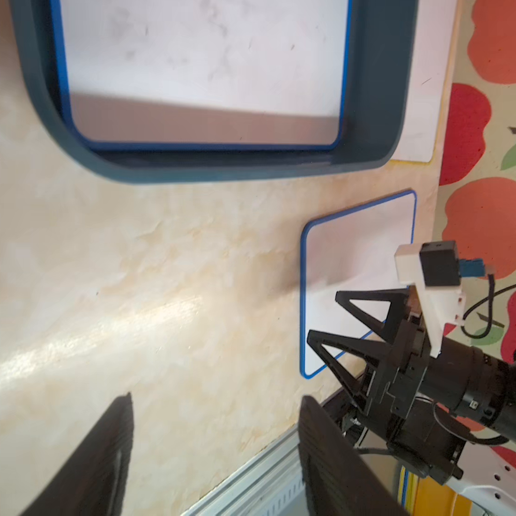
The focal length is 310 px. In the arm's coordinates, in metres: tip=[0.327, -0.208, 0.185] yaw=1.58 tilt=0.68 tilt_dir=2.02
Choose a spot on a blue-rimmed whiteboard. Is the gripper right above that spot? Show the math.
Blue-rimmed whiteboard: at (201, 34)
Where the gripper would land: (81, 268)
Gap right in the image ≈ 0.094 m
Gap up in the image ≈ 0.160 m
Image right, in the arm's axes = (cos(yaw), sin(yaw)) = (cos(1.58), sin(1.58)) = (-0.009, 1.000)
Image up, in the arm's axes = (-sin(yaw), cos(yaw)) = (-1.000, -0.009)
Move = gap right × image right + gap up × image up = 0.094 × (-0.009, 1.000) + 0.160 × (-1.000, -0.009) = (-0.161, 0.093) m
New position = tip + move = (0.327, -0.208) + (-0.161, 0.093) = (0.166, -0.115) m
Length of the move = √((-0.161)² + 0.093²) = 0.186 m
Lined up (within 0.02 m)? 0.186 ≥ 0.02, so no
